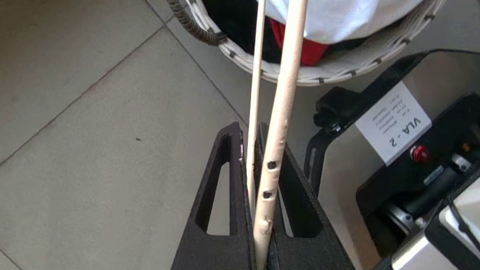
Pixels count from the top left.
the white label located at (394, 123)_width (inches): 4.1
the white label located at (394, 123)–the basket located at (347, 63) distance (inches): 6.4
